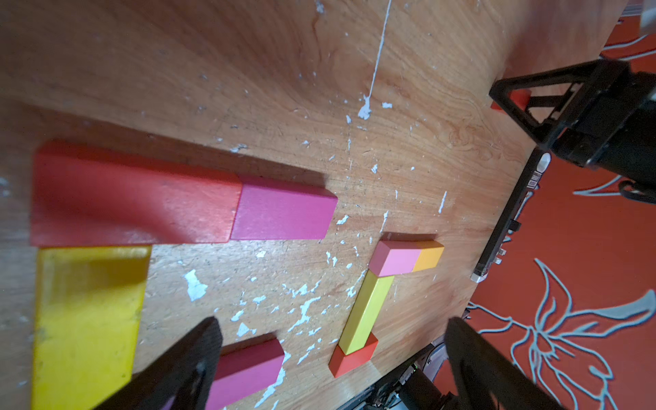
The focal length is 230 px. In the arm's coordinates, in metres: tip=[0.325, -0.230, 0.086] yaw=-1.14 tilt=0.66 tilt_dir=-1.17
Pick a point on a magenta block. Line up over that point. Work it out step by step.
Magenta block: pixel (281, 209)
Spot straight below the gripper: (265, 243)
Error right in the picture ≈ 0.006 m
Error up in the picture ≈ 0.028 m
Picture right, in the arm's axes = (cos(yaw), sin(yaw)) = (cos(-1.14), sin(-1.14)) = (0.418, -0.909)
Picture up, in the arm's axes = (-sin(yaw), cos(yaw)) = (0.909, 0.418)
Move = error right · picture right + error up · picture up = 0.006 · (0.418, -0.909) + 0.028 · (0.909, 0.418) = (0.028, 0.006) m
Target = tip + move = (0.325, -0.230) + (0.028, 0.006) = (0.353, -0.224) m
Length of the move = √(0.028² + 0.006²) = 0.029 m
Lined up to begin with (within 0.02 m)? 0.029 ≥ 0.02, so no
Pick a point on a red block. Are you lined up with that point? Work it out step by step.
Red block: pixel (108, 198)
Spot straight below the gripper: (265, 243)
Error right in the picture ≈ -0.055 m
Error up in the picture ≈ 0.053 m
Picture right, in the arm's axes = (cos(yaw), sin(yaw)) = (cos(-1.14), sin(-1.14)) = (0.418, -0.909)
Picture up, in the arm's axes = (-sin(yaw), cos(yaw)) = (0.909, 0.418)
Move = error right · picture right + error up · picture up = -0.055 · (0.418, -0.909) + 0.053 · (0.909, 0.418) = (0.025, 0.072) m
Target = tip + move = (0.325, -0.230) + (0.025, 0.072) = (0.350, -0.158) m
Length of the move = √(0.025² + 0.072²) = 0.076 m
Lined up (within 0.02 m)? 0.076 ≥ 0.02, so no
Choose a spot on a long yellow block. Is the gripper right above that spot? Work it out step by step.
Long yellow block: pixel (374, 289)
Spot straight below the gripper: (265, 243)
Error right in the picture ≈ 0.091 m
Error up in the picture ≈ -0.086 m
Picture right, in the arm's axes = (cos(yaw), sin(yaw)) = (cos(-1.14), sin(-1.14)) = (0.418, -0.909)
Picture up, in the arm's axes = (-sin(yaw), cos(yaw)) = (0.909, 0.418)
Move = error right · picture right + error up · picture up = 0.091 · (0.418, -0.909) + (-0.086) · (0.909, 0.418) = (-0.040, -0.119) m
Target = tip + move = (0.325, -0.230) + (-0.040, -0.119) = (0.285, -0.349) m
Length of the move = √((-0.040)² + (-0.119)²) = 0.126 m
Lined up (within 0.02 m)? 0.126 ≥ 0.02, so no
